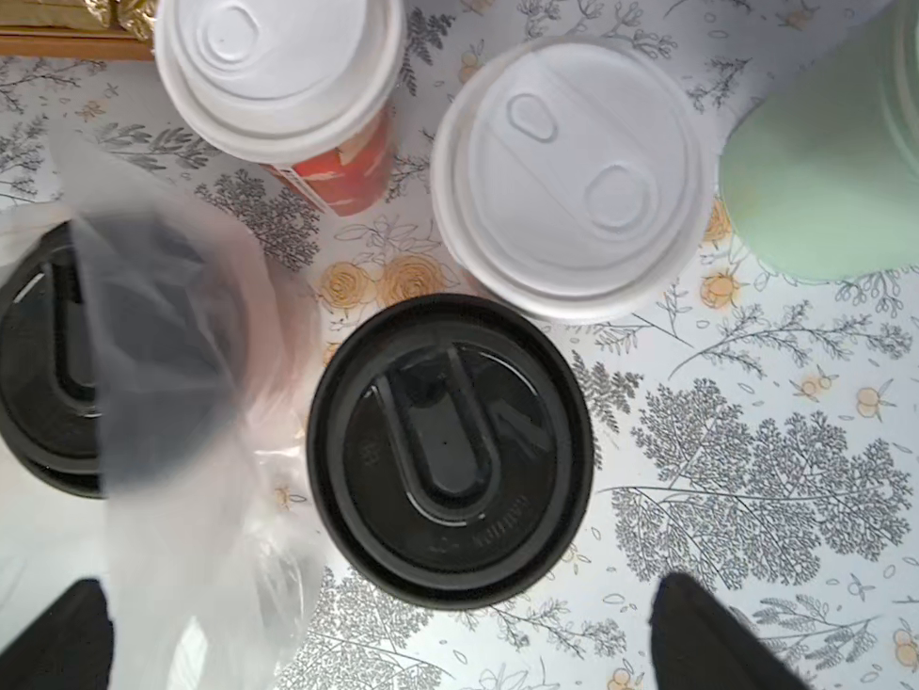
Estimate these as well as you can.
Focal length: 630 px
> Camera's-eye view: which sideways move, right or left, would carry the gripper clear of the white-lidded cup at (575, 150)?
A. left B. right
A
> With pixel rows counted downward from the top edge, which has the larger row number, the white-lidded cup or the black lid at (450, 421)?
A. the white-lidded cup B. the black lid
B
